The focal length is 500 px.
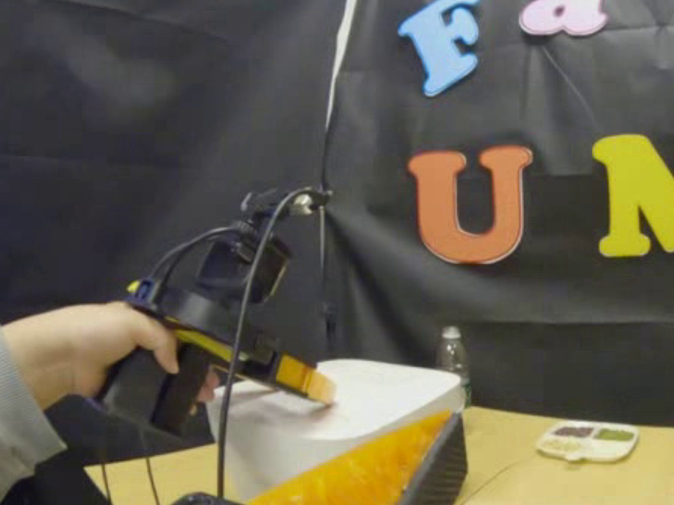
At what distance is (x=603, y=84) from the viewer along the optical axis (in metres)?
0.935

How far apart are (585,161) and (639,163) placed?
0.410ft

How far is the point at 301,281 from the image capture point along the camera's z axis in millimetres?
1303

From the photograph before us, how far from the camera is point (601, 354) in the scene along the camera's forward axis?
0.942 m

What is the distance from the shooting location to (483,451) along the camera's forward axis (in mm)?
748

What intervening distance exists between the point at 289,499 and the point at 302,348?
3.883ft

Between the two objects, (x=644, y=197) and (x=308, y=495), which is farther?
(x=644, y=197)

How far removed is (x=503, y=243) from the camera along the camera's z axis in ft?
3.522

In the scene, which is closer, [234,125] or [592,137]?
[592,137]

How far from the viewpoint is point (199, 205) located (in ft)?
4.062

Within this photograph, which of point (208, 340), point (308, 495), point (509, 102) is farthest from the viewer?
point (509, 102)

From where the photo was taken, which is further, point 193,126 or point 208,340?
point 193,126

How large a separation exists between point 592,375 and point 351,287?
0.696 meters

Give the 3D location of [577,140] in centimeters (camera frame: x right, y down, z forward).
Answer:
(52.6, -29.2, 97.3)

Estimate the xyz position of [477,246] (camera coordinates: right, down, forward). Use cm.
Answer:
(32.9, -1.6, 111.6)

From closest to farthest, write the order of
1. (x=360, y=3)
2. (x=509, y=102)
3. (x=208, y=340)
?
(x=208, y=340) < (x=509, y=102) < (x=360, y=3)

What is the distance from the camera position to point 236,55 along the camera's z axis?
1248mm

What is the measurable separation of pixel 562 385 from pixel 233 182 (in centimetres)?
96.6

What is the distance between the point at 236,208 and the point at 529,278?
73.8 centimetres

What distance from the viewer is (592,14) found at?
0.944m

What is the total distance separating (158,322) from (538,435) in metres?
0.683

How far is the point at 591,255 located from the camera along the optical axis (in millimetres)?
954

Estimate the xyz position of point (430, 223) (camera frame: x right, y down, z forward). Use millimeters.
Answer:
(232, -81, 1204)
